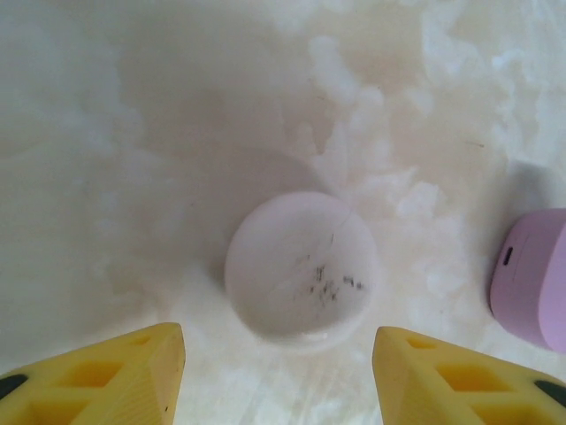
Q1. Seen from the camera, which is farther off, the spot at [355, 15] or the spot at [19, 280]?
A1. The spot at [355, 15]

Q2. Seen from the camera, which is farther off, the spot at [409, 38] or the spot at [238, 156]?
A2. The spot at [409, 38]

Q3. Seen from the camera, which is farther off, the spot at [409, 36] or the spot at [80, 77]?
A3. The spot at [409, 36]

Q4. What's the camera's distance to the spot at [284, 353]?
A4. 120 mm

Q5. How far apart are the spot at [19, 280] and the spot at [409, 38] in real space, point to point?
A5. 156 mm

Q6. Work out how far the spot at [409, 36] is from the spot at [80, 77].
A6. 118 mm

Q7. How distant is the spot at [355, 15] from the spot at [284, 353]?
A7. 124 mm

